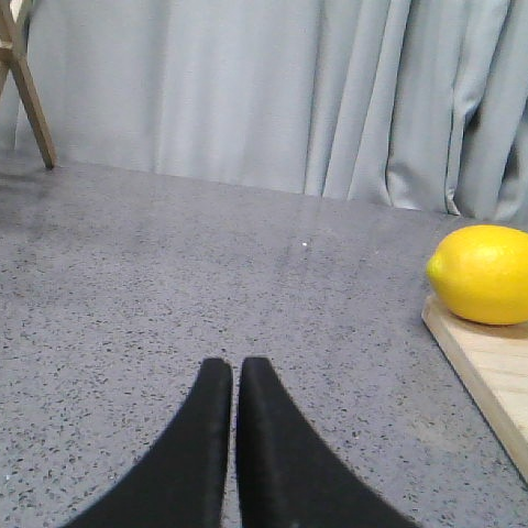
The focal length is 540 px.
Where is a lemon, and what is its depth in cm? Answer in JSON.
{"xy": [494, 274], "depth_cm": 33.2}
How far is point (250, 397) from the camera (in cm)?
9.5
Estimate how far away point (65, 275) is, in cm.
39.0
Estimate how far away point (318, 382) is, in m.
0.31
